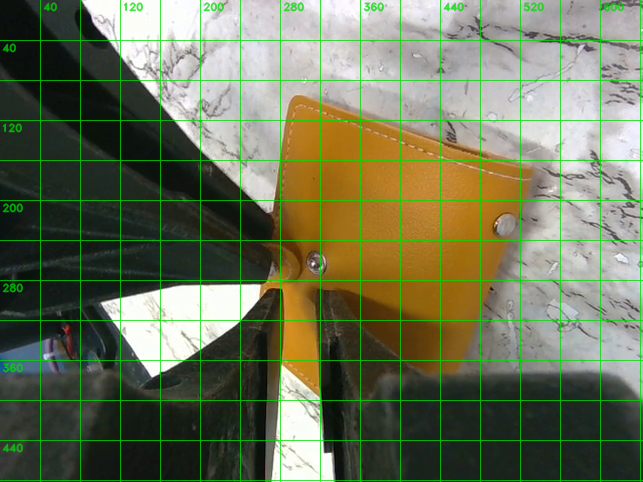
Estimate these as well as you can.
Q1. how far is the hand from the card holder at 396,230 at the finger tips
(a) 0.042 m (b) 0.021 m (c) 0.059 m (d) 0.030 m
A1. a

